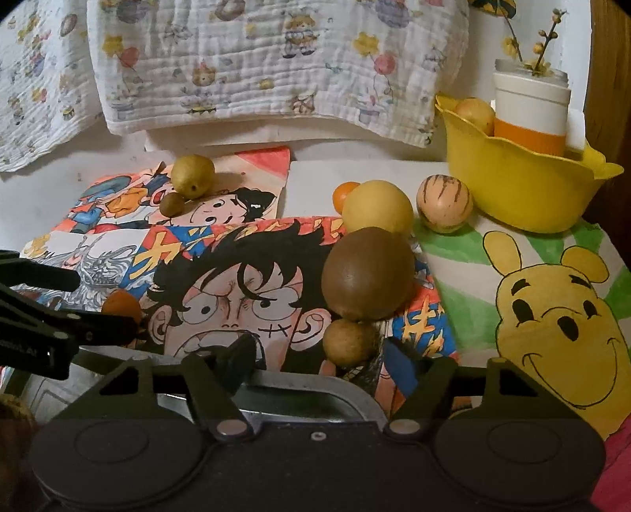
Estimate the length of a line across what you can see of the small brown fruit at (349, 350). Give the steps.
Physical span ≈ 2.8 cm
Edge pixels: (347, 369), (354, 321)
Span in pixels = √((354 − 347)² + (369 − 321)²) = 49 px
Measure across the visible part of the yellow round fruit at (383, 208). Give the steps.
Physical span ≈ 5.5 cm
Edge pixels: (343, 204), (413, 211)
Span in pixels = √((413 − 343)² + (211 − 204)²) = 70 px
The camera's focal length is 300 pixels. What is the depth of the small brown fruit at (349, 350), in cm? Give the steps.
Depth = focal length × physical span ÷ span in pixels = 300 × 2.8 ÷ 49 = 17.1 cm
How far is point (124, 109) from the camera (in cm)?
26.0
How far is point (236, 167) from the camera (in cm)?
37.7
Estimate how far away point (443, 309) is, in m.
0.175
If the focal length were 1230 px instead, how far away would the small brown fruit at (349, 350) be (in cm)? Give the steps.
Depth = focal length × physical span ÷ span in pixels = 1230 × 2.8 ÷ 49 = 70.3 cm
